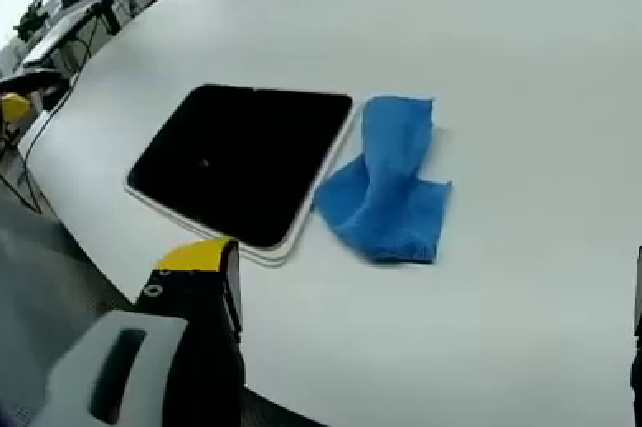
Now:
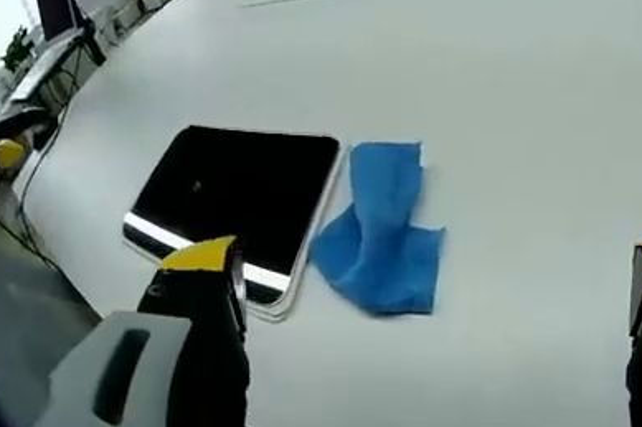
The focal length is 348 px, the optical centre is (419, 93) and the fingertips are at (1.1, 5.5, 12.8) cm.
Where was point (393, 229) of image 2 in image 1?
[401, 179]
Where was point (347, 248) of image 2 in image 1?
[353, 194]
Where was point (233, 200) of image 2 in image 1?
[242, 152]
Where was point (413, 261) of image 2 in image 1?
[417, 210]
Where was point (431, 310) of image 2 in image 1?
[433, 259]
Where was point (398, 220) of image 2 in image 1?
[406, 170]
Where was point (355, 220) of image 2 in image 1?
[364, 168]
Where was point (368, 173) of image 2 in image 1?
[381, 125]
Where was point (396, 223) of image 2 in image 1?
[404, 173]
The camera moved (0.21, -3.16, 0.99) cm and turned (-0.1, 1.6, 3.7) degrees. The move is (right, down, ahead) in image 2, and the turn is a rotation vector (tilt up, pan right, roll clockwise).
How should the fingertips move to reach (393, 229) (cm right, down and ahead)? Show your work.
Match in image 1: (401, 179)
Lens distortion: too large to triangulate
Depth ≈ 20.9 cm
Right of the camera ≈ -1.6 cm
Down from the camera ≈ 8.7 cm
Offset = (right, down, depth) - fingertips = (-1.6, 8.7, 20.9) - (1.1, 5.5, 12.8) = (-2.7, 3.2, 8.1) cm
Would closing now pinch that exact spot? no
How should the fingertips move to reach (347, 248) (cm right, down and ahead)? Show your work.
Match in image 1: (353, 194)
Lens distortion: too large to triangulate
Depth ≈ 21.0 cm
Right of the camera ≈ -4.7 cm
Down from the camera ≈ 10.2 cm
Offset = (right, down, depth) - fingertips = (-4.7, 10.2, 21.0) - (1.1, 5.5, 12.8) = (-5.8, 4.7, 8.2) cm
Would closing now pinch that exact spot? no
